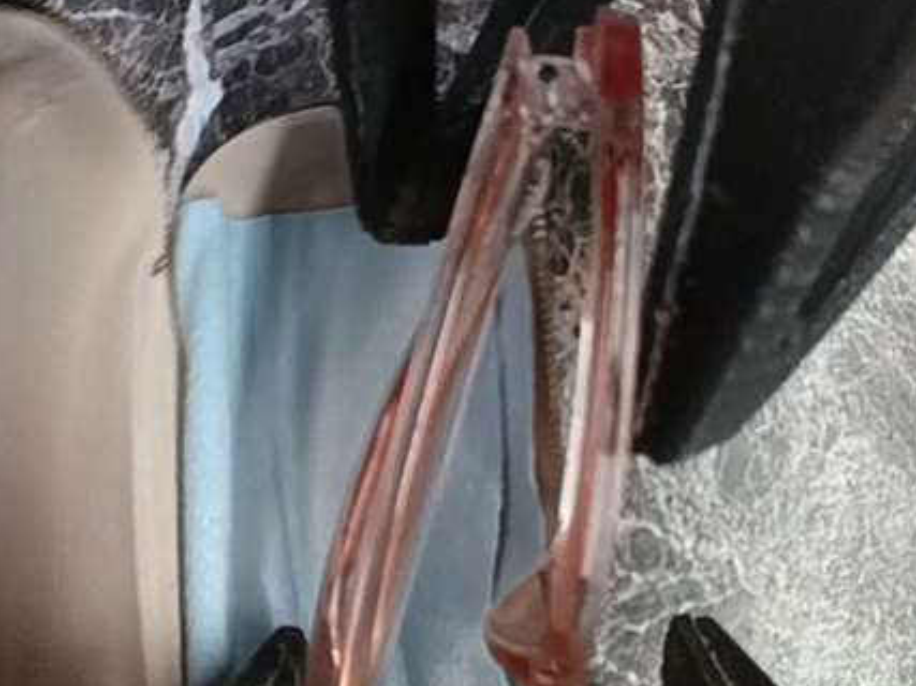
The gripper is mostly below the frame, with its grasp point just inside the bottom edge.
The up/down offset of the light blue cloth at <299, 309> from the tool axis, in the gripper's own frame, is 34 mm up.
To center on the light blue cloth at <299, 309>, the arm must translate left.
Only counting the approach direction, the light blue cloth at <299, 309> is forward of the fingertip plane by 40 mm.
